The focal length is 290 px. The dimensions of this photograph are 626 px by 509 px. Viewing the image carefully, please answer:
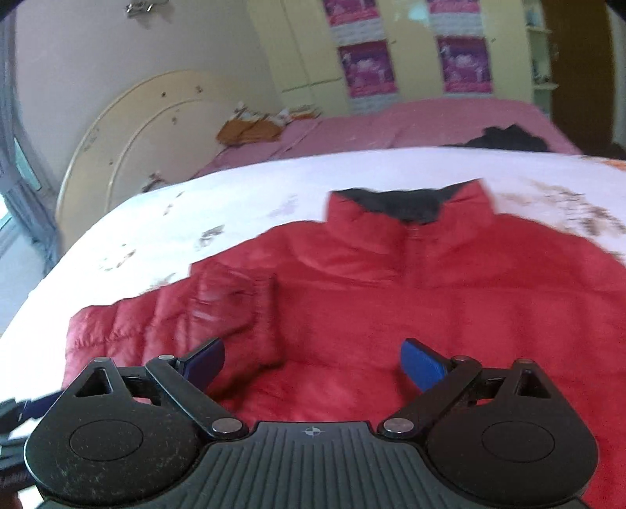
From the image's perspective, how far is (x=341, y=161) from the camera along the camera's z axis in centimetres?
43.8

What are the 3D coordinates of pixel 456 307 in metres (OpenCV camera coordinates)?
(0.101, 0.026, 0.190)

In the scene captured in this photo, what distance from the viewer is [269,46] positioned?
1.757 metres

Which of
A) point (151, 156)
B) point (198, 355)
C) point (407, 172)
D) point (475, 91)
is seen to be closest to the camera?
point (198, 355)

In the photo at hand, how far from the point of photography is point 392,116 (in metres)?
1.298

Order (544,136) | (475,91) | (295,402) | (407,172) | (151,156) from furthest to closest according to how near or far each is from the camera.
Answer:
(475,91) → (151,156) → (544,136) → (407,172) → (295,402)

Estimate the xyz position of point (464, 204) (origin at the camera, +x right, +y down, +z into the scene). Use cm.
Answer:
(14.4, -6.4, 25.0)

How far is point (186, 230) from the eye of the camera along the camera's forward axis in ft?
1.391

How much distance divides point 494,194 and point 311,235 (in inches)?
8.70

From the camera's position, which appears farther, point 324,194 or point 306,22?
point 306,22

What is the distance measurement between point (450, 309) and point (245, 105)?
1.906 metres

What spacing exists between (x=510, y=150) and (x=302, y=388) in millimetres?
877

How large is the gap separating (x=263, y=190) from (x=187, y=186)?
0.218 metres

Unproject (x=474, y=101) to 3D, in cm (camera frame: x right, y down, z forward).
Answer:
(88.9, -93.9, 125.1)

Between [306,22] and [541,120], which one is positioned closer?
[541,120]

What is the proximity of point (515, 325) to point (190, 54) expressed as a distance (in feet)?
6.031

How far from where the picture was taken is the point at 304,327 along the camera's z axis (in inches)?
8.35

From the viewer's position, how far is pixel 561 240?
0.651 feet

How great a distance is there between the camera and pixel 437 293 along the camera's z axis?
0.661 feet

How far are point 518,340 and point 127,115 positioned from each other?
4.725ft

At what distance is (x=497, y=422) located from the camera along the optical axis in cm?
5.2

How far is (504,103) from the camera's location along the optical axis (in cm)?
116.8

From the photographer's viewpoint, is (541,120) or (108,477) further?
(541,120)
